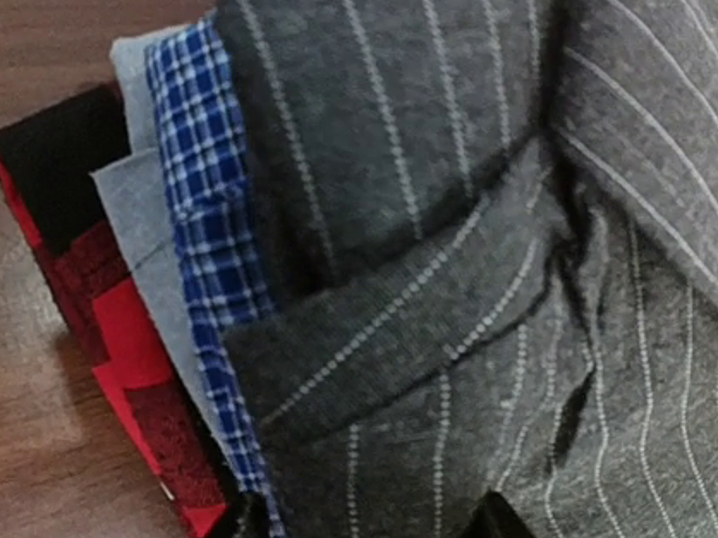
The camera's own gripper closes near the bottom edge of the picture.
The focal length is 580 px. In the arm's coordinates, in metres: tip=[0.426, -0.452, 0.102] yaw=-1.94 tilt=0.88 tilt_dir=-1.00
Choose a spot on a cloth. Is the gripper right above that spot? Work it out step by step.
Cloth: pixel (583, 310)
Where the gripper would land: (369, 519)
Error right in the image ≈ 0.025 m
Error up in the image ≈ 0.037 m
Image right, in the arm's axes = (cos(yaw), sin(yaw)) = (cos(-1.94), sin(-1.94)) = (-0.361, -0.933)
Image up, in the arm's axes = (-sin(yaw), cos(yaw)) = (0.933, -0.361)
Move = error right × image right + error up × image up = 0.025 × (-0.361, -0.933) + 0.037 × (0.933, -0.361) = (0.025, -0.037) m
Goal = tip + move = (0.426, -0.452) + (0.025, -0.037) = (0.451, -0.489) m
Distance to move = √(0.025² + (-0.037)²) = 0.045 m
Lined up (within 0.02 m)? 0.045 ≥ 0.02, so no
